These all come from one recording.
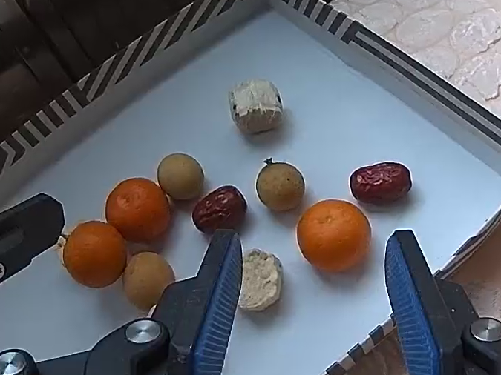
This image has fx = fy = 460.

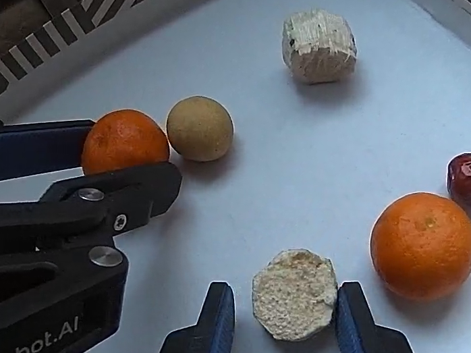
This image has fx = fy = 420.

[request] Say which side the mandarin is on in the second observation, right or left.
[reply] right
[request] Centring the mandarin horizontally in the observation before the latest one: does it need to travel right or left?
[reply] right
